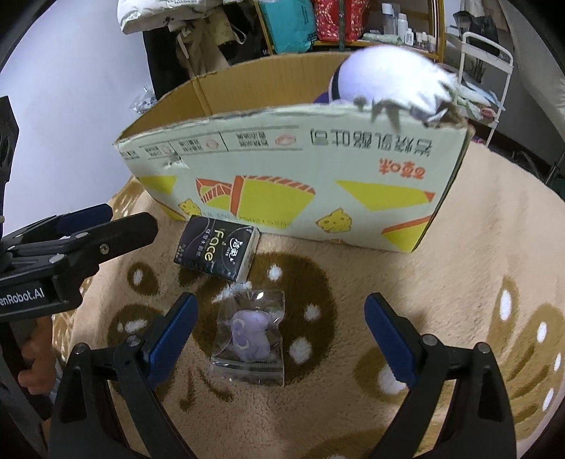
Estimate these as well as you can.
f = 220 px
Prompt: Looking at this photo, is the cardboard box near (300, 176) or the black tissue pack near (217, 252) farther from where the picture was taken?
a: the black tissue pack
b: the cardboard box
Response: a

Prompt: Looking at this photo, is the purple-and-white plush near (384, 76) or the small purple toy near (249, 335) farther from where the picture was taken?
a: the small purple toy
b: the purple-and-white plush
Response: a

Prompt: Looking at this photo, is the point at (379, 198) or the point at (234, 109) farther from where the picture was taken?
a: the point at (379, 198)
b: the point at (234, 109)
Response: b

